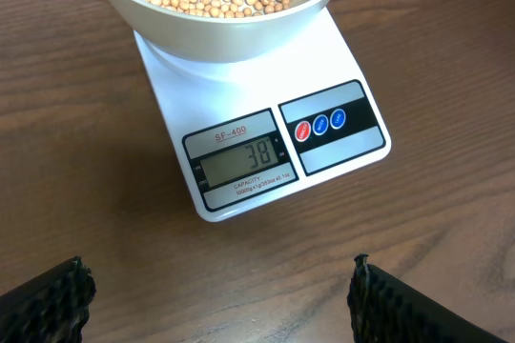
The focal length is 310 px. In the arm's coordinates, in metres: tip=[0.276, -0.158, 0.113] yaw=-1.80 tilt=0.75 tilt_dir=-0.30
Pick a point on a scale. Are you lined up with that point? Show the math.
Scale: pixel (275, 124)
Where the gripper would land if it went straight down: (210, 273)
Error right in the image ≈ 0.043 m
Error up in the image ≈ 0.102 m
Image right, in the arm's axes = (cos(yaw), sin(yaw)) = (cos(-1.80), sin(-1.80)) = (-0.227, -0.974)
Image up, in the arm's axes = (-sin(yaw), cos(yaw)) = (0.974, -0.227)
Move = error right * image right + error up * image up = 0.043 * (-0.227, -0.974) + 0.102 * (0.974, -0.227) = (0.090, -0.065) m
Target = tip + move = (0.276, -0.158) + (0.090, -0.065) = (0.366, -0.223) m
Distance to move = sqrt(0.090^2 + (-0.065)^2) = 0.111 m
Lined up (within 0.02 m)? 0.111 >= 0.02, so no
